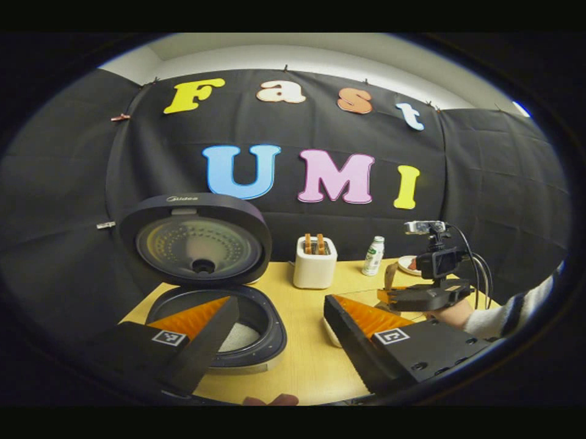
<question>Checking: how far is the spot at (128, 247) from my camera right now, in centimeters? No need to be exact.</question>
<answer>22</answer>
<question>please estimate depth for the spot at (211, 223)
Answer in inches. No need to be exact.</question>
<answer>10</answer>
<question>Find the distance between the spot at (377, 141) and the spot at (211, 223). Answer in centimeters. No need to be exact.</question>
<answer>88</answer>
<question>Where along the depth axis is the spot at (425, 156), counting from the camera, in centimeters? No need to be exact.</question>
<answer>83</answer>
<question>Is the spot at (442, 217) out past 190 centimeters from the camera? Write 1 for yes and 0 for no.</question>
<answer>0</answer>
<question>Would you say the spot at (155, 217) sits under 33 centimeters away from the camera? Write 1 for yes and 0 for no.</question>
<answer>1</answer>
